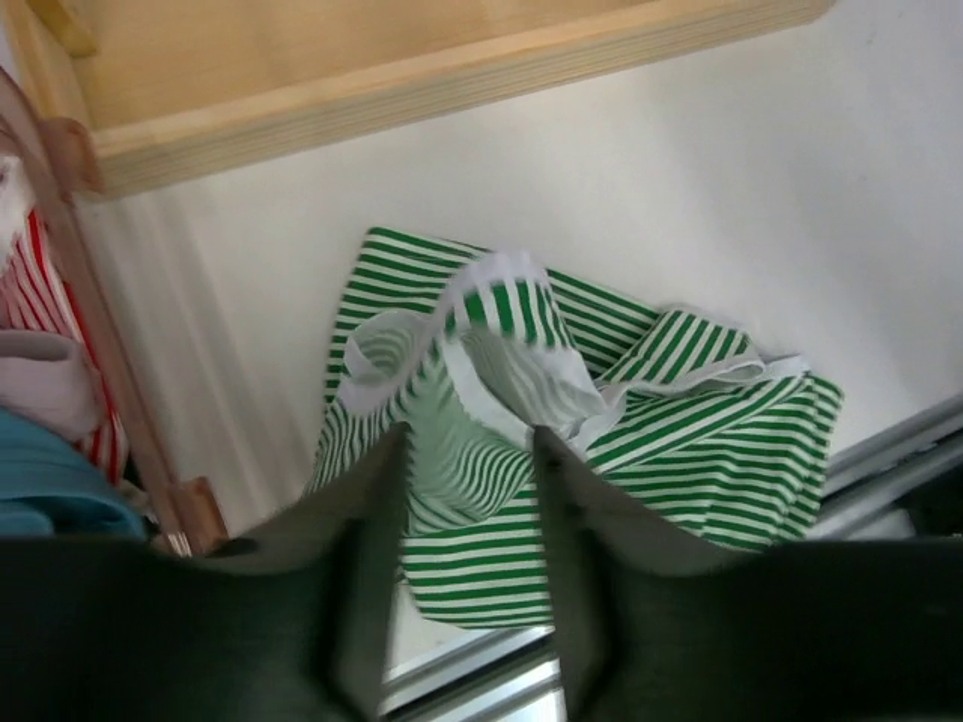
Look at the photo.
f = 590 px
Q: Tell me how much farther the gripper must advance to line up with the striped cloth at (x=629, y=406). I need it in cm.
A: 15.1 centimeters in the pointing direction.
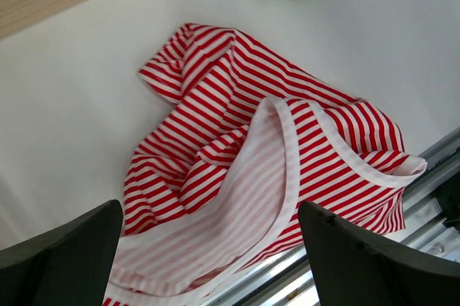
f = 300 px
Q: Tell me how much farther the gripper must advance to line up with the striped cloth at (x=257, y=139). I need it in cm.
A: 12.2 centimeters in the pointing direction.
